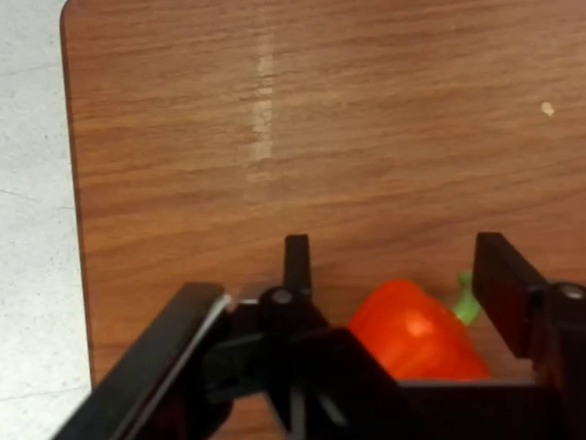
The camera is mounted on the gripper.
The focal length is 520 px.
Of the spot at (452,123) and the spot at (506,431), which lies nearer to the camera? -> The spot at (506,431).
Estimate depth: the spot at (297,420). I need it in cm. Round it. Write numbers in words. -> Ten centimetres.
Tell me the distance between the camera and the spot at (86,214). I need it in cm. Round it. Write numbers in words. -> Twenty-one centimetres.
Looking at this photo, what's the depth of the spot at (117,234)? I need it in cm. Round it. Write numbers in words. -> Twenty-one centimetres.
